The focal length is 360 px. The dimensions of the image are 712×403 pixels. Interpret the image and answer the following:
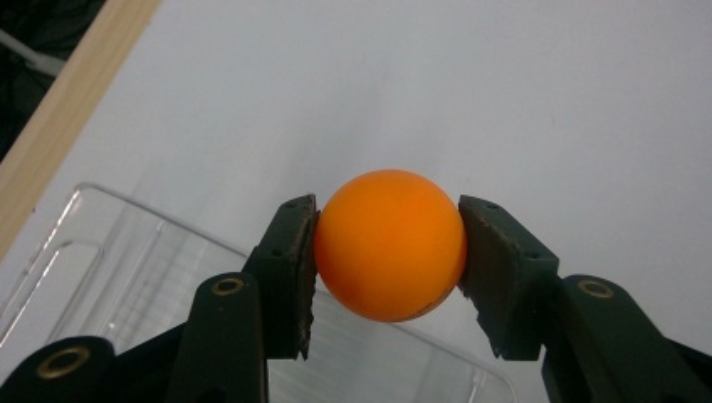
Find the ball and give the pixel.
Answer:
(390,244)

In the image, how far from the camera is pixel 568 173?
0.773ft

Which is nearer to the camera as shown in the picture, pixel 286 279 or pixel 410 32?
pixel 286 279

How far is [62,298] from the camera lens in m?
0.278

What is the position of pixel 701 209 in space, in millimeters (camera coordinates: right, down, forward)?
(207, 5, 216)

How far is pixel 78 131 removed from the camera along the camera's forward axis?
332 millimetres

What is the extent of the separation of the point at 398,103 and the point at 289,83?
3.61 inches

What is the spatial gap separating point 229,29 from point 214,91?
64 mm

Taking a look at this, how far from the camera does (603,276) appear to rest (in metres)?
0.215

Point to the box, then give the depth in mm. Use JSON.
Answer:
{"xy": [108, 269], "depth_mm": 277}

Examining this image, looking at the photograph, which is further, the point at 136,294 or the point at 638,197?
the point at 136,294

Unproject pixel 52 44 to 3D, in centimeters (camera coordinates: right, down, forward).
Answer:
(-111.5, -57.8, 133.5)

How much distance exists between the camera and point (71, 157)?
1.036 feet

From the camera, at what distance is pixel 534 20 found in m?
0.271

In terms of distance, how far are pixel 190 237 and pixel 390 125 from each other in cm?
17.1

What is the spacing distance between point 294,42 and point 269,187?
5.05 inches

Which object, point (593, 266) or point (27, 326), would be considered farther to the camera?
point (27, 326)

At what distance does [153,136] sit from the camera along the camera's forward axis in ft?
1.003

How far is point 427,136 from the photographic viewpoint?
0.854 ft
